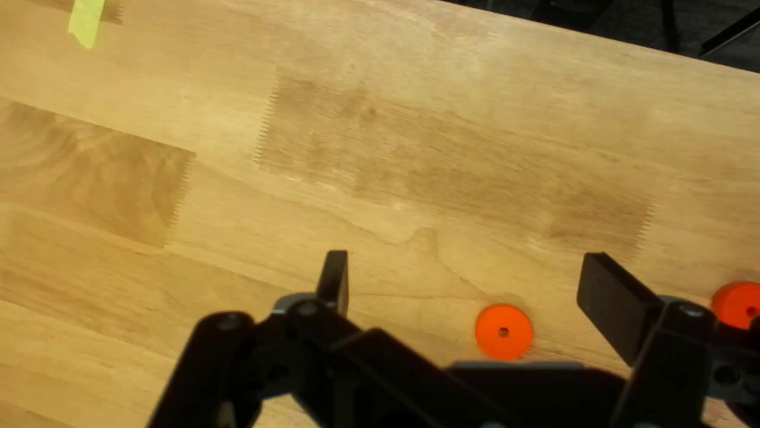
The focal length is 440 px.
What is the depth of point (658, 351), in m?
0.092
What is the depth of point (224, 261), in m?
0.325
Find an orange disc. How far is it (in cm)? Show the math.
Position in the image: (502, 324)
Opposite edges: (475, 331), (532, 331)
Apparent size = 532 − 475 = 57 px
Real size ≈ 3.7 cm
Depth = focal length × real size / apparent size = 440 × 3.7 / 57 = 28.6 cm
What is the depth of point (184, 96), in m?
0.334
